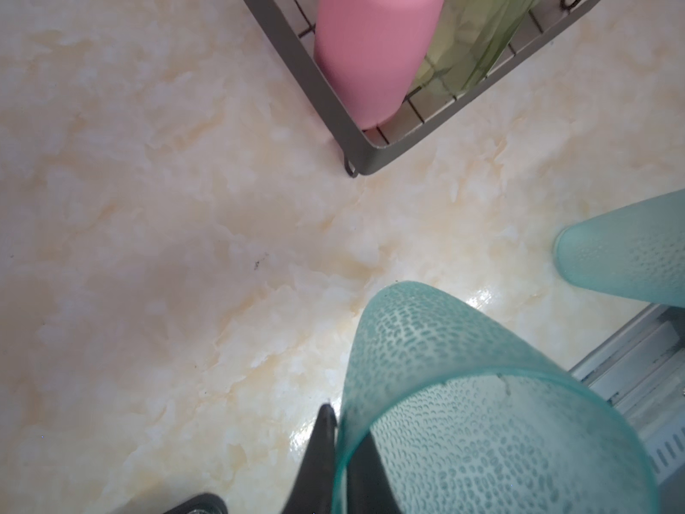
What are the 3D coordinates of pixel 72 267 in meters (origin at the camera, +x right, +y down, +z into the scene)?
(-0.221, 0.008, 0.232)

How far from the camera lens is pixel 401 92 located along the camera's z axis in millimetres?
207

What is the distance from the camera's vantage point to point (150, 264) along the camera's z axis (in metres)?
0.238

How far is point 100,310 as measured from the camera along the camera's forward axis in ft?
0.763

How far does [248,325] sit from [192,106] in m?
0.184

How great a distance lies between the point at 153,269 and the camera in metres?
0.238

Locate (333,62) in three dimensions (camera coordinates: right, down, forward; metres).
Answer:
(-0.006, -0.115, 0.182)

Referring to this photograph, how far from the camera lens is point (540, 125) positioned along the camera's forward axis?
0.285 metres

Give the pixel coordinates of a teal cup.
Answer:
(472, 401)

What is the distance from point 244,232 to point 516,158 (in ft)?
0.866

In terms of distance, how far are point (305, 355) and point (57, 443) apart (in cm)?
20.5

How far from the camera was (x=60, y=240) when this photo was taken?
23.2cm

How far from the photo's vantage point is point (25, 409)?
22.3 centimetres

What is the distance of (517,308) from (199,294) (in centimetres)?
28.8

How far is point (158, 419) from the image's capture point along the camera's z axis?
23.3 cm

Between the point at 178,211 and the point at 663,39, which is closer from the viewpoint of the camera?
the point at 178,211

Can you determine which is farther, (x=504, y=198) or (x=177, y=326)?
(x=504, y=198)

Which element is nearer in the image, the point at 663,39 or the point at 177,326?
the point at 177,326
